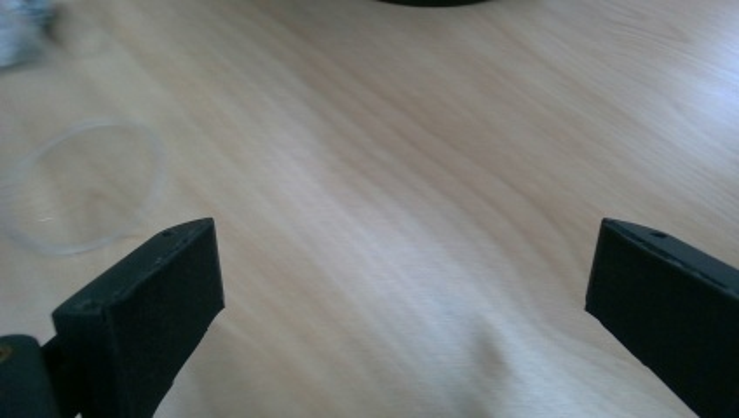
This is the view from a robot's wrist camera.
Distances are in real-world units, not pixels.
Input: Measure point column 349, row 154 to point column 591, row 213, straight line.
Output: ~0.108 meters
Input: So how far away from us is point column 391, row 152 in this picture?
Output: ~0.175 meters
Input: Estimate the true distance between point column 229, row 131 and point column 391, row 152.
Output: ~0.079 meters
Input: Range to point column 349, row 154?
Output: ~0.175 meters
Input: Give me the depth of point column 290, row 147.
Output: ~0.178 meters
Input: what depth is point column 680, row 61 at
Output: ~0.200 meters
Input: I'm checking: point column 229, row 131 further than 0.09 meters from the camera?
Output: yes
